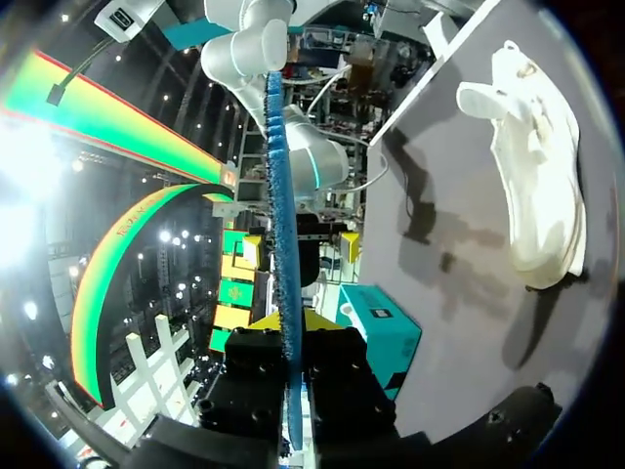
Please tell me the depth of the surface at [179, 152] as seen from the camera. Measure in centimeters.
Roughly 395.3 centimeters.

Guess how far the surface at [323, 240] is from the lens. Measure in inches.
Roughly 11.3 inches.

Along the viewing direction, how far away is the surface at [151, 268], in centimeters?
The surface at [151, 268] sits about 412.0 centimeters away.

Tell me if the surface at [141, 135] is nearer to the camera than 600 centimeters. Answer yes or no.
yes

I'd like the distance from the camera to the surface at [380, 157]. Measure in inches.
I'd say 31.2 inches.

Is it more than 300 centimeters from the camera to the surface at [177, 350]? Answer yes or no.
yes

